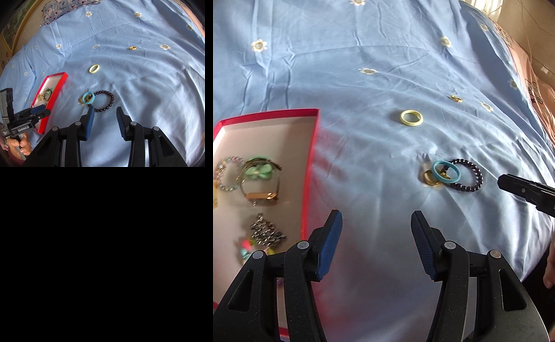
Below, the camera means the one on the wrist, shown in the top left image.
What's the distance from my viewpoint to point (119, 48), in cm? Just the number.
27.8
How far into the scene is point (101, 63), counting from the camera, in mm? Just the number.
260
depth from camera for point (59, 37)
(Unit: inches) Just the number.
17.6
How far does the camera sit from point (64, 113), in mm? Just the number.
201
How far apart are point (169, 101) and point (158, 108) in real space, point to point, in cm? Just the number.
2.7
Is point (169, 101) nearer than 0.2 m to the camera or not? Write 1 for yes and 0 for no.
1
